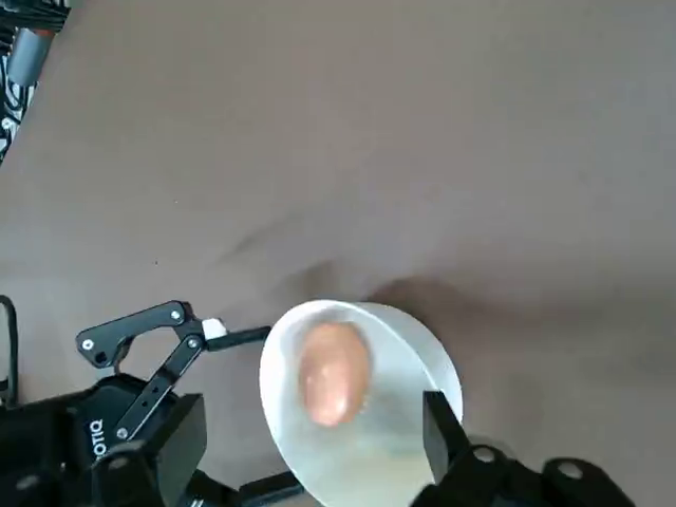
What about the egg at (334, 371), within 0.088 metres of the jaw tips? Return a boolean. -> True
